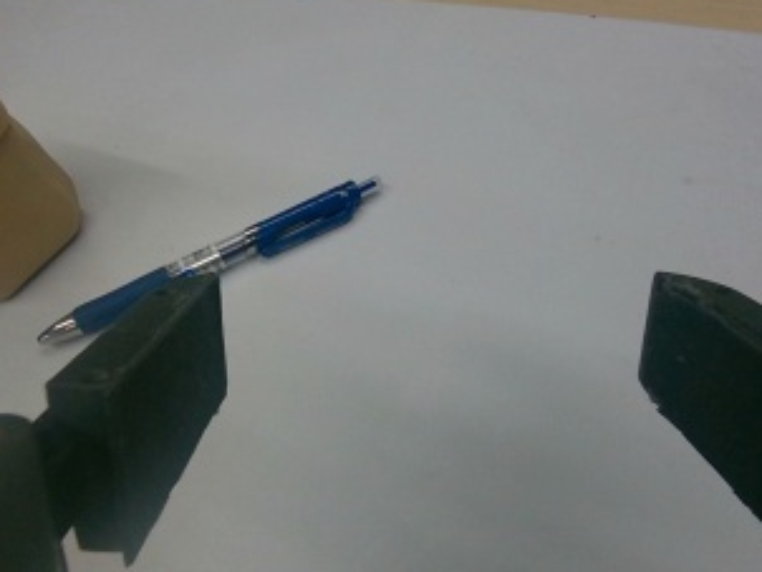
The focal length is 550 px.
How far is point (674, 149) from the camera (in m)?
0.24
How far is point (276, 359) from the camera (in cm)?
19.8
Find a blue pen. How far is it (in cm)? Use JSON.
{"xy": [321, 212], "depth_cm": 23.0}
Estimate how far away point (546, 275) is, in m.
0.21
